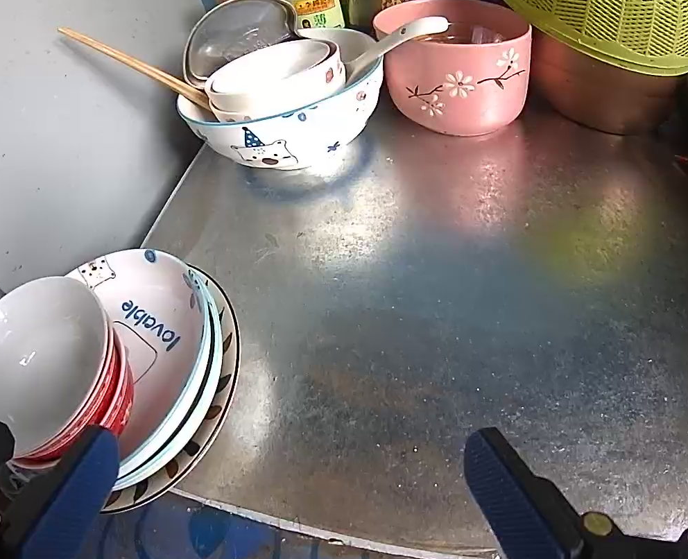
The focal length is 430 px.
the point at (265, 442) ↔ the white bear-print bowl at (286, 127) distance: 227 millimetres.
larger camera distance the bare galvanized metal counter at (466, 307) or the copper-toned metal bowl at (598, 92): The copper-toned metal bowl.
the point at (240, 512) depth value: 221 millimetres.
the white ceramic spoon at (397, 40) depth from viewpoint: 305 millimetres.
